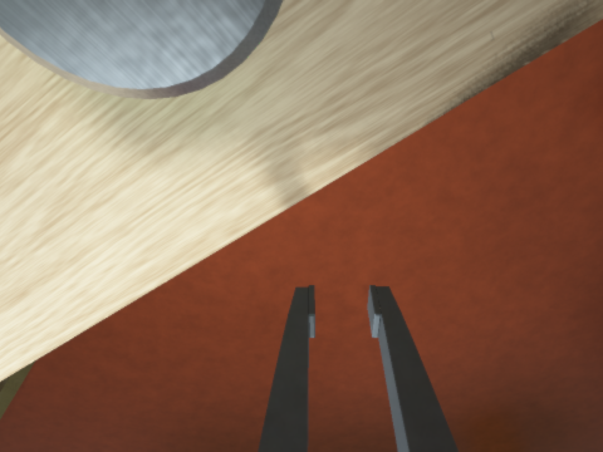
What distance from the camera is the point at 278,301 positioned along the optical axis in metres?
1.255

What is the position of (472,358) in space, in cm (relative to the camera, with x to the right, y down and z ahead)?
(66.0, 50.9, 147.7)

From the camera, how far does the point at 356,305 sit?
1.280 metres

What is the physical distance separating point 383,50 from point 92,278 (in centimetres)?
16.6

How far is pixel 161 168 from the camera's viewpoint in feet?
0.516

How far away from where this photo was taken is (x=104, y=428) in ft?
5.440

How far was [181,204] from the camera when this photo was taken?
0.167 m

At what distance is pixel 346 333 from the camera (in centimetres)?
136.0

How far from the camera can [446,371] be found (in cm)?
151.8

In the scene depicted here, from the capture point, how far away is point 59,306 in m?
0.200

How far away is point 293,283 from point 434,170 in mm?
534

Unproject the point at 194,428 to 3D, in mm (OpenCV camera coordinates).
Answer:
(-465, 879, 1690)

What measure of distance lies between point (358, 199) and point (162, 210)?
0.898 m

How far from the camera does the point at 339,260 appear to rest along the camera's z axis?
1.162 metres

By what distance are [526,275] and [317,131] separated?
131.2 centimetres

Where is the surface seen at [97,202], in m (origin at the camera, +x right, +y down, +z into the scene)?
(-0.086, -0.010, 0.165)

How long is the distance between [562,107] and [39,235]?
108.0 cm
